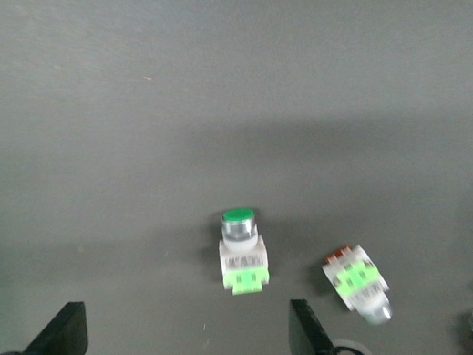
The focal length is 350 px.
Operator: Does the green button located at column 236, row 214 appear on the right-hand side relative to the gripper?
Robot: yes
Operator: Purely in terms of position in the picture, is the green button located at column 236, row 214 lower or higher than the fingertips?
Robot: higher
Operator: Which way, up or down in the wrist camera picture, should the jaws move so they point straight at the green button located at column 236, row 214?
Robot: up
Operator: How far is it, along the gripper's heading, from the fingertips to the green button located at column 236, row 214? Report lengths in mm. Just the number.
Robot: 120
